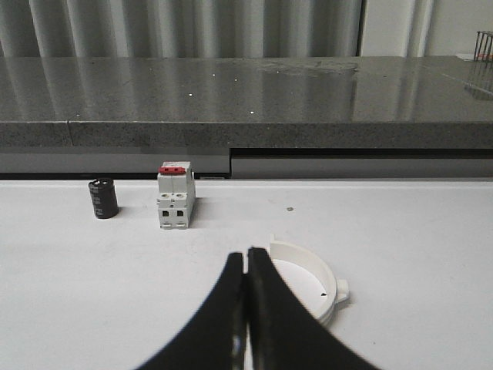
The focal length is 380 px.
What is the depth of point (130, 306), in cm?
35.5
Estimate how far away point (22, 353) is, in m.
0.31
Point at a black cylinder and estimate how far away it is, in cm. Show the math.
Location: (102, 188)
Endpoints: (99, 178), (108, 217)
Size in pixels = √((108 − 99)² + (217 − 178)²) = 40 px
True size ≈ 5.1 cm
Depth = focal length × true size ÷ size in pixels = 380 × 5.1 ÷ 40 = 48.4 cm
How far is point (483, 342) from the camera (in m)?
0.32
